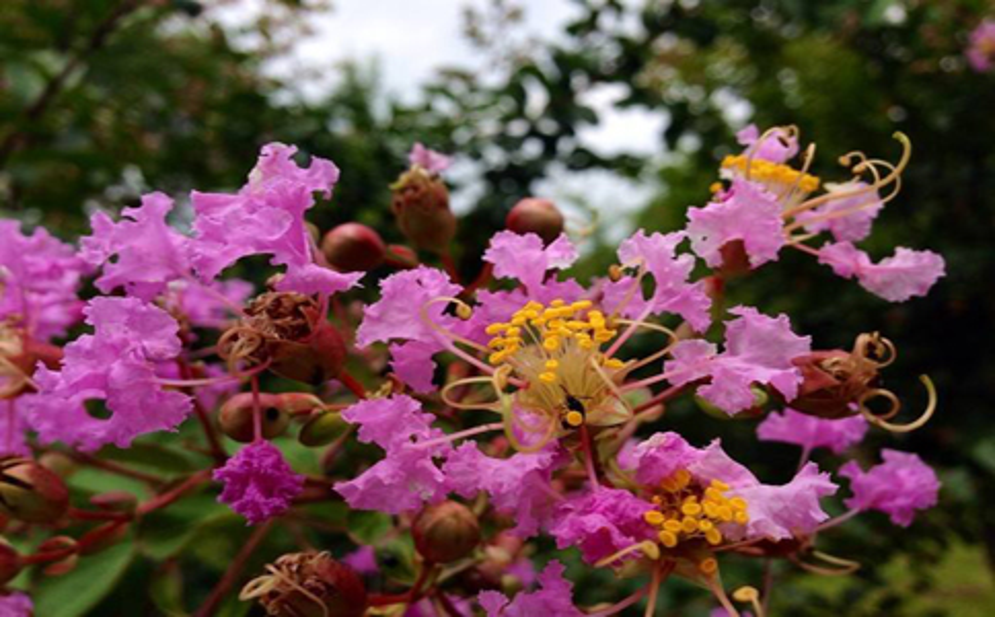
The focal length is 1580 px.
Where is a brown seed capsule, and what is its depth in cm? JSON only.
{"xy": [286, 338], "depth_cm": 14.5}
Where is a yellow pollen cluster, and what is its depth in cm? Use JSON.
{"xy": [551, 334], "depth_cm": 14.0}
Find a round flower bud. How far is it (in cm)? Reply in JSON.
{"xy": [424, 210], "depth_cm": 17.2}
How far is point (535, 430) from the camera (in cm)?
14.0
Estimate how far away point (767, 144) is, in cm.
17.3
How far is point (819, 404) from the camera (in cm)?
15.0
